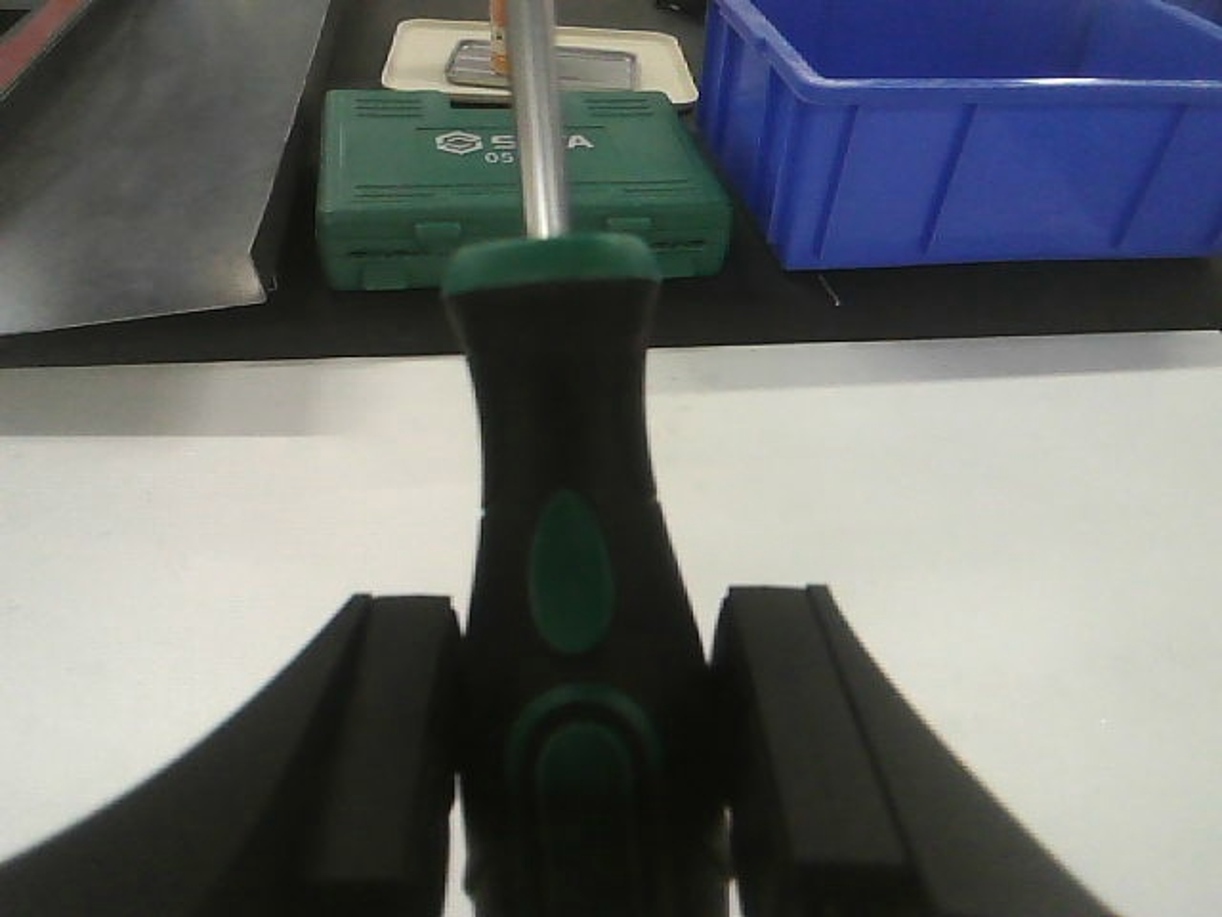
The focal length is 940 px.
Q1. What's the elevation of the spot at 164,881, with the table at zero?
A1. 391 mm

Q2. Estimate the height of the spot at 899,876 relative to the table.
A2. 392 mm

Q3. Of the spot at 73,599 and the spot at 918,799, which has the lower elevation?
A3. The spot at 73,599

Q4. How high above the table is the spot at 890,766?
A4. 387 mm

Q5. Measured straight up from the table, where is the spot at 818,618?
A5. 379 mm

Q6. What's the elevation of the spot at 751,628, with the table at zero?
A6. 380 mm

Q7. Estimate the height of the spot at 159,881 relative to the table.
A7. 391 mm

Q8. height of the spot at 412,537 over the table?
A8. 0 mm

